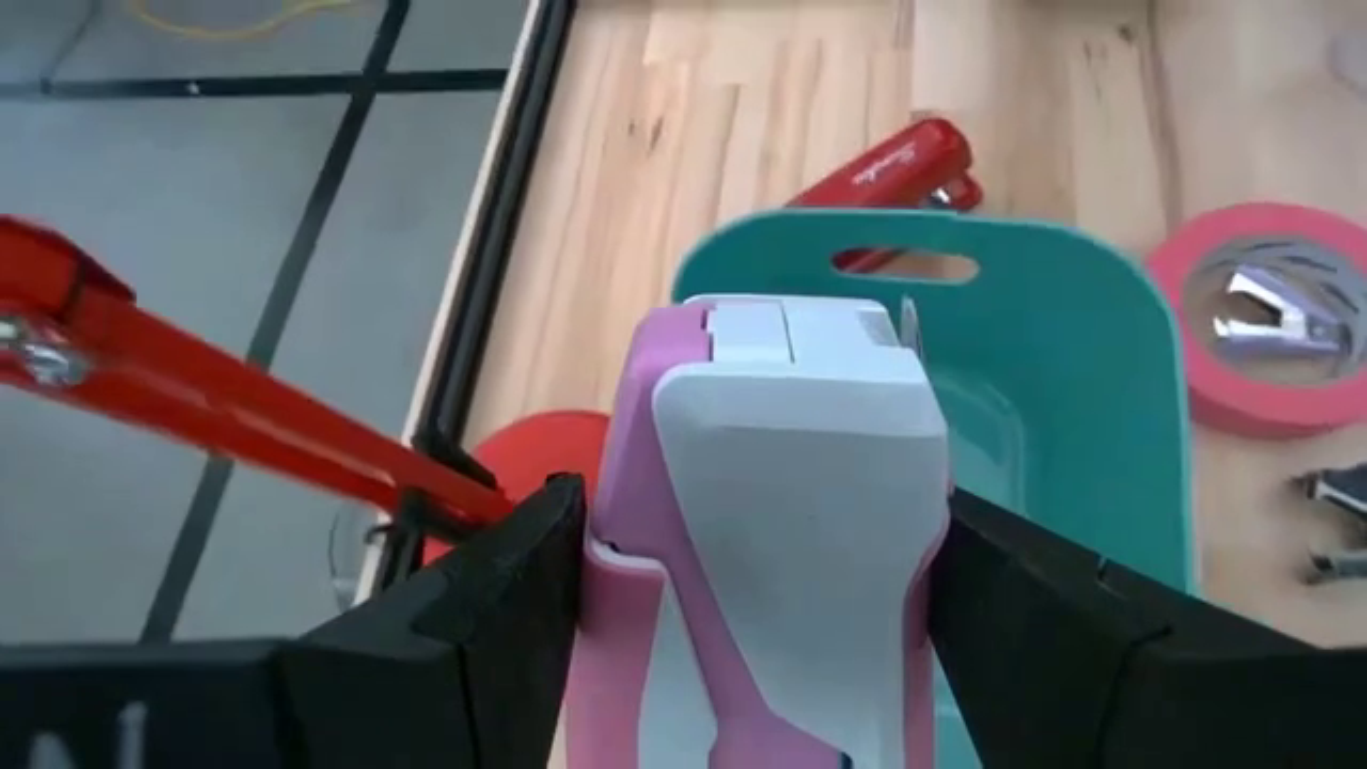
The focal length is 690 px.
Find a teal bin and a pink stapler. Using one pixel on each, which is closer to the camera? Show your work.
Teal bin: at (1051, 349), depth ≈ 30.4 cm
Pink stapler: at (772, 515), depth ≈ 8.2 cm
Comparison: 8.2 < 30.4
Answer: pink stapler
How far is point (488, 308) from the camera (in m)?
0.434
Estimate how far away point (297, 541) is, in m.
1.403
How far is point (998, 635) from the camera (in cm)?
7.9
